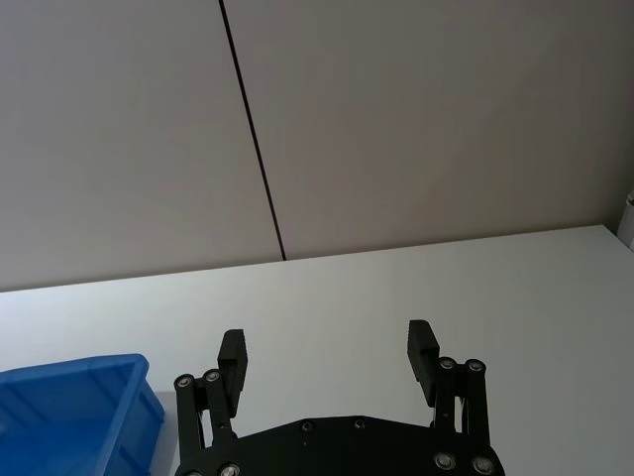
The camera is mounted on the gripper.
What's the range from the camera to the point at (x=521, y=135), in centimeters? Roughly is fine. 45 cm
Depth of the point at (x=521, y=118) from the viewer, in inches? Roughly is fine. 17 in
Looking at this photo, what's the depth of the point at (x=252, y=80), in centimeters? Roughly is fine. 42 cm
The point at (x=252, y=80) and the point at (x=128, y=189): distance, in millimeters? 218 mm
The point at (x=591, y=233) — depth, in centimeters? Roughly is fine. 51 cm
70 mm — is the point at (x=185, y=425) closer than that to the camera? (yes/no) No
